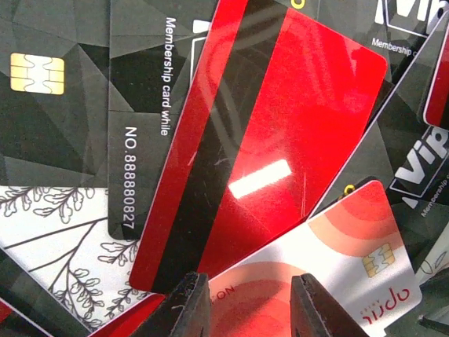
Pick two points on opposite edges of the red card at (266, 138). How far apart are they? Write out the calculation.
True size ≈ 7.6 cm
Endpoints: (221, 271), (308, 18)
Apparent size = √((308 - 221)² + (271 - 18)²) = 268 px
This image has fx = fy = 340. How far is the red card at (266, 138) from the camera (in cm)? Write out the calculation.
Depth = focal length × true size / apparent size = 340 × 7.6 / 268 = 9.6 cm
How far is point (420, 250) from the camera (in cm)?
12.4
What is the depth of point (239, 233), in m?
0.098
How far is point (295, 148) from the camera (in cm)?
9.9
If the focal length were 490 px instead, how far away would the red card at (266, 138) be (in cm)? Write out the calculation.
Depth = focal length × true size / apparent size = 490 × 7.6 / 268 = 13.9 cm
